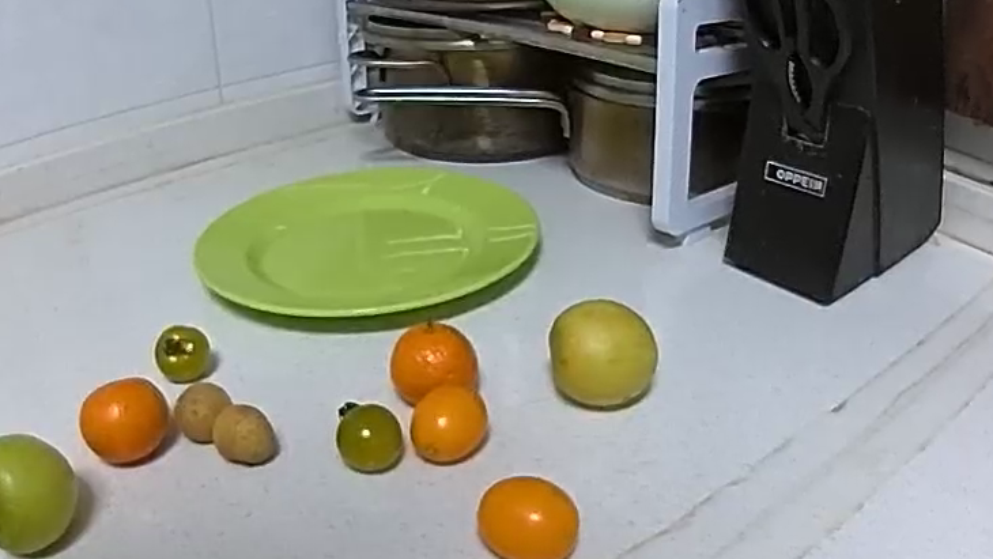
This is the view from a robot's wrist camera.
To spot the green apple at (x=21, y=493) near the beginning of an edge-to-edge sweep of the photo, should the sweep begin at the right or left edge?
Left
Scanning the photo from its left edge to its right, does the centre come before or after the green apple at (x=21, y=493)?
After
